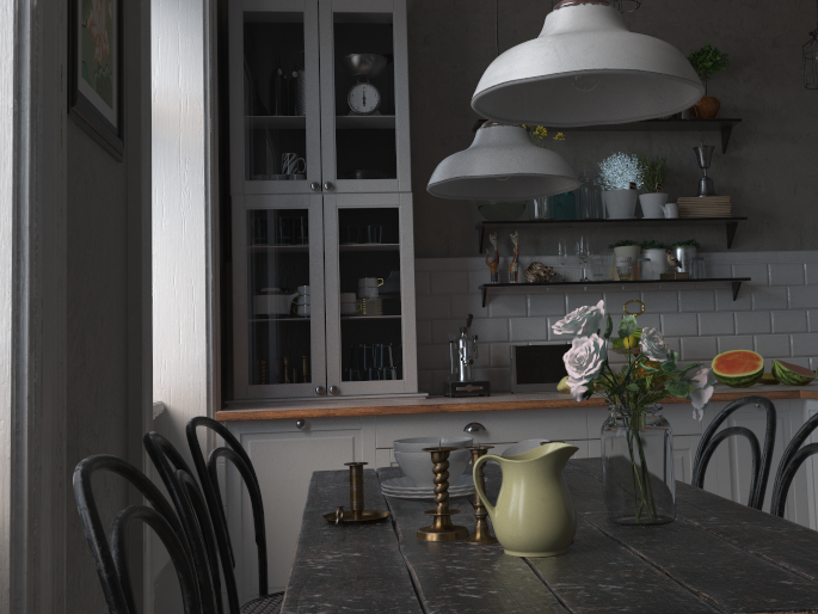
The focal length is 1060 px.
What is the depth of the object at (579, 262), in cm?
517.0
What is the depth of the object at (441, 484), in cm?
189.4
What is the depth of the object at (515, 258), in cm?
511.7
